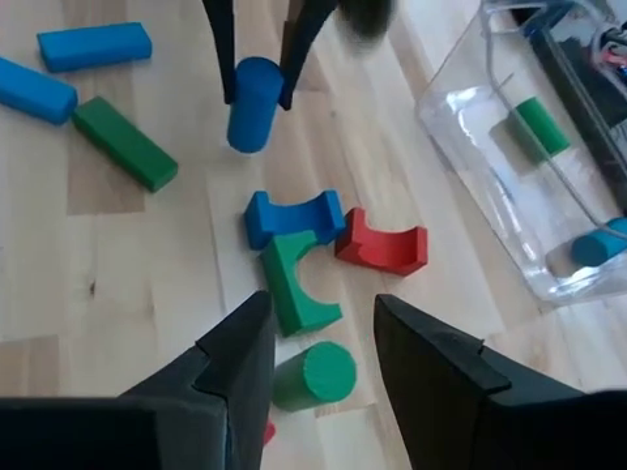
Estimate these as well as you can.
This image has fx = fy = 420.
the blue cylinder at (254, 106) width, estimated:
2.7 centimetres
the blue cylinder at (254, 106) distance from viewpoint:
26.6 centimetres
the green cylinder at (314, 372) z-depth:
20.7 centimetres
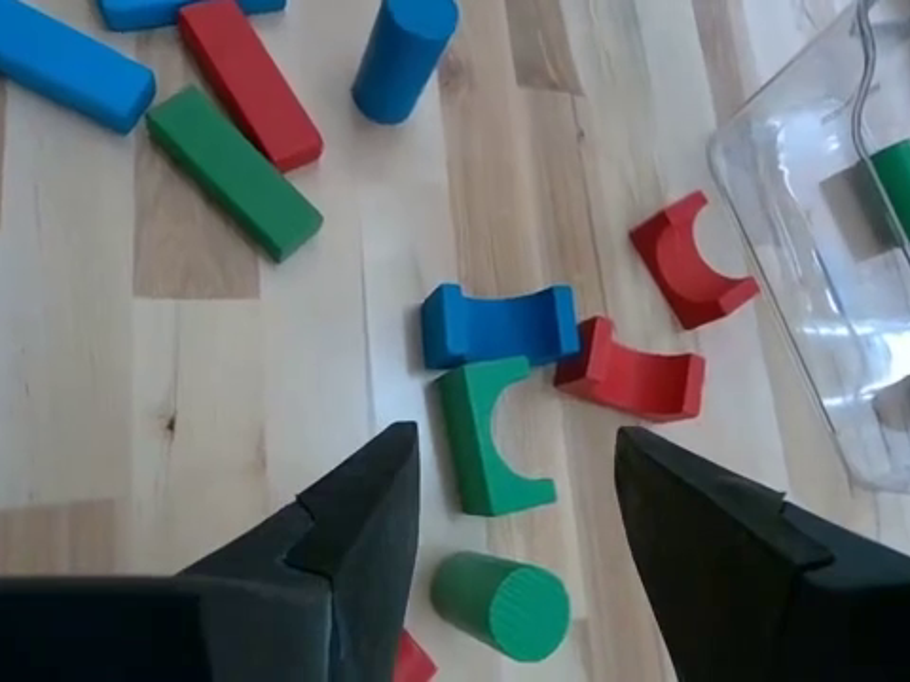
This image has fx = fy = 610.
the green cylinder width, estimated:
2.8 centimetres
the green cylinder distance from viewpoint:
19.4 centimetres
